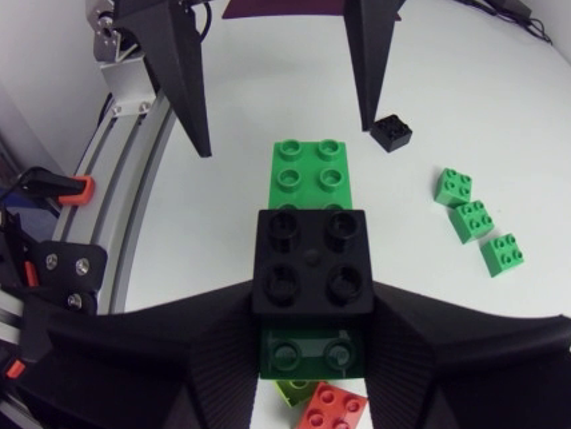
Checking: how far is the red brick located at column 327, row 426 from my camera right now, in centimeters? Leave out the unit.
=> 14.3
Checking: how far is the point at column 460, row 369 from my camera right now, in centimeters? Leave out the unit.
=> 3.5
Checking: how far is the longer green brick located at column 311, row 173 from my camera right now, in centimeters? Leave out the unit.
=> 11.9
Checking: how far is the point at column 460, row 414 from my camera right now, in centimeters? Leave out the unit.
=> 2.9
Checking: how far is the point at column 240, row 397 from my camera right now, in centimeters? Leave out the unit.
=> 6.8
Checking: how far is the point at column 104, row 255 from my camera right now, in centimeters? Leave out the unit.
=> 20.9
